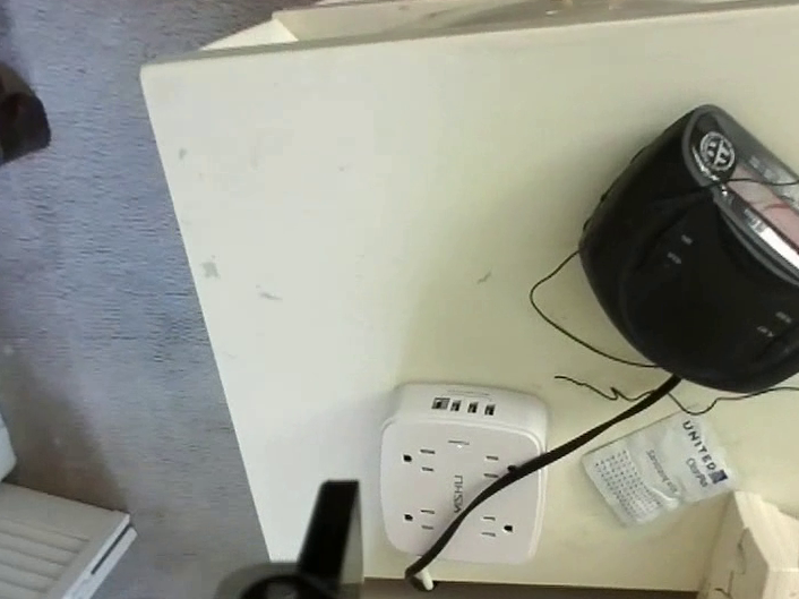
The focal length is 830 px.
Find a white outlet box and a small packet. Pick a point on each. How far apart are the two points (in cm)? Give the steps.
White outlet box: pixel (434, 442), depth ~ 48.3 cm
Small packet: pixel (663, 472), depth ~ 51.1 cm
Difference across the image ~ 14.3 cm
Depth difference = 51.1 - 48.3 = 2.8 cm
Straight-line distance = sqrt(difference across the image**2 + depth difference**2) = sqrt(14.3**2 + 2.8**2) = 14.6 cm
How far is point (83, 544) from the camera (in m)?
1.544
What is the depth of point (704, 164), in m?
0.379
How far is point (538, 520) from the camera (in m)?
0.505
